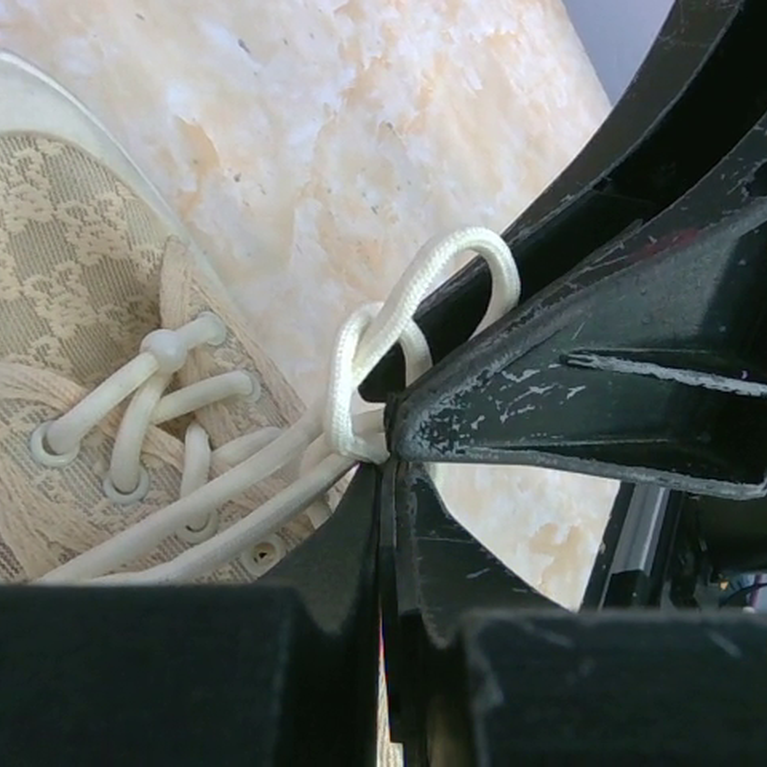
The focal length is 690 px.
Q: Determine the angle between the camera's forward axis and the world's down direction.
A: ~49 deg
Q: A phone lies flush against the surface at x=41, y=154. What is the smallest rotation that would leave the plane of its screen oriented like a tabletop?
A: ~24 deg
